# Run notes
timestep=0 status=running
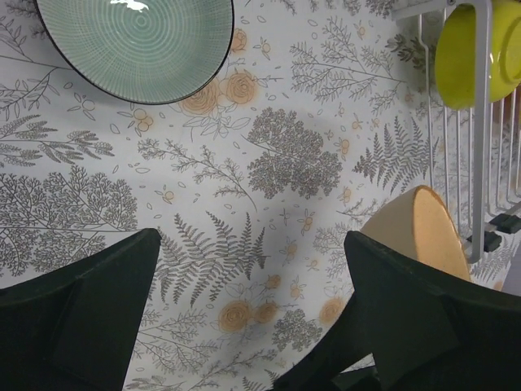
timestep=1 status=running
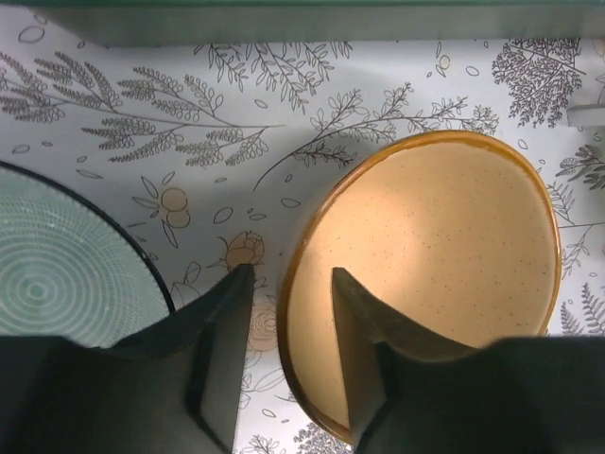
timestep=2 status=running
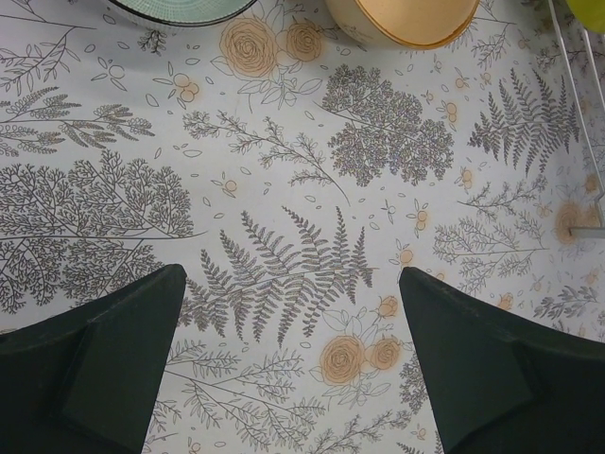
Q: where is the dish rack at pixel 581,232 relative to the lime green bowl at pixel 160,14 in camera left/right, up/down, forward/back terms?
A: right: 36.4 centimeters, down: 10.8 centimeters and forward: 20.1 centimeters
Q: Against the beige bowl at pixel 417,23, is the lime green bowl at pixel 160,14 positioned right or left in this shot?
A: left
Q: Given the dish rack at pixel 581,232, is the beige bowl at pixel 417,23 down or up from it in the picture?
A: up
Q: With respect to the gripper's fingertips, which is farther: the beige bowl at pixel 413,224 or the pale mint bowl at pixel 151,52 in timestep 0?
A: the pale mint bowl
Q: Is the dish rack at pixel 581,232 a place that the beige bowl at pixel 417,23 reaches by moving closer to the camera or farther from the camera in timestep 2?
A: farther
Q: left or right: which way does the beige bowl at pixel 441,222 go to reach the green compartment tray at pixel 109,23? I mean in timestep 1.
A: left
